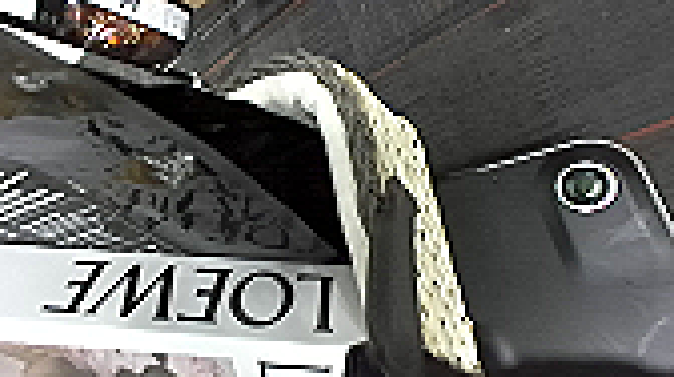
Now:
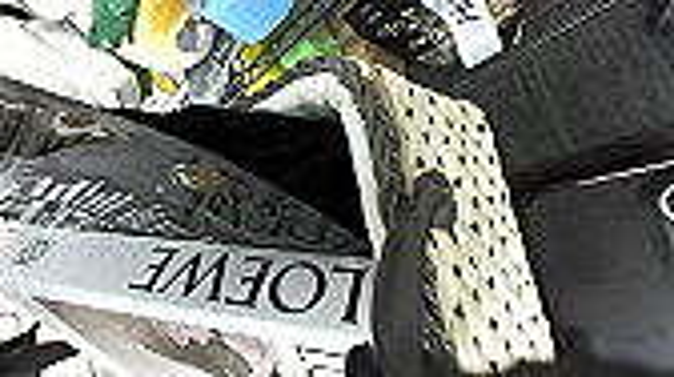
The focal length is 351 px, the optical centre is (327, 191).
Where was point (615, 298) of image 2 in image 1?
[513, 290]
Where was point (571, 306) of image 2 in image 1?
[472, 302]
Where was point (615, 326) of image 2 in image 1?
[514, 320]
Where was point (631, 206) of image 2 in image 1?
[524, 192]
